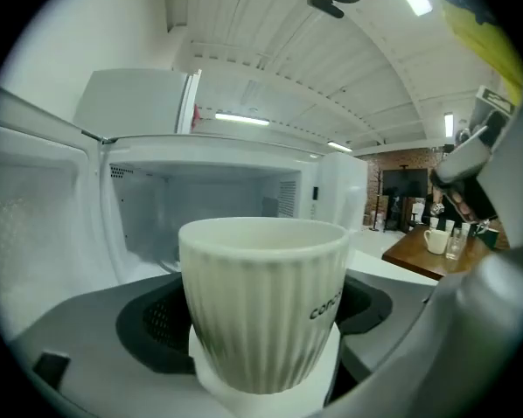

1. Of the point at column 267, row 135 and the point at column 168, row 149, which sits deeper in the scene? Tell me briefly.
Probably the point at column 267, row 135.
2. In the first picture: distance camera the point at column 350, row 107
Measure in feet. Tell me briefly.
Its depth is about 7.1 ft.
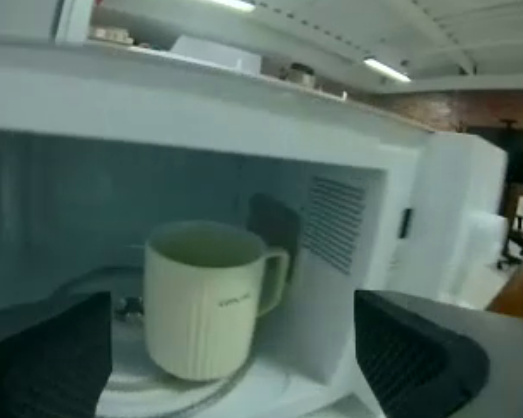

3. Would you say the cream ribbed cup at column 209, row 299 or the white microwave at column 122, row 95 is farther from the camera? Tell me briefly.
That's the cream ribbed cup.
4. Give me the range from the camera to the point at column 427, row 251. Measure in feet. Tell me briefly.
I'd estimate 0.6 ft.
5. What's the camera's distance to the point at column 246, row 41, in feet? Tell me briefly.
Looks like 11.2 ft.
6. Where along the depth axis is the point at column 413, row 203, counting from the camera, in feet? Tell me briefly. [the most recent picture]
About 0.6 ft.
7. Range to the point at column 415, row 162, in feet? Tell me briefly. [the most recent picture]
0.5 ft.
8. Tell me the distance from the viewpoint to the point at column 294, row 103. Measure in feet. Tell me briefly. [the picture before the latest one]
I'd estimate 7.8 ft.
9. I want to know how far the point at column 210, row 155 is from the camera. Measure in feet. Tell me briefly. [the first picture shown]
Roughly 0.5 ft from the viewpoint.
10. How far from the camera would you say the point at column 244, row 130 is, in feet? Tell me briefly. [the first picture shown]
The depth is 11.3 ft.
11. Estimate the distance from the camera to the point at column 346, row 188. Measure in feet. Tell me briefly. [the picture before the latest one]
I'd estimate 0.6 ft.
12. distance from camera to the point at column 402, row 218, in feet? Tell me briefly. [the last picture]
It's about 0.6 ft away.
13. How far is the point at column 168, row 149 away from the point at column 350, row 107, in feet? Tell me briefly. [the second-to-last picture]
They're about 11.9 ft apart.
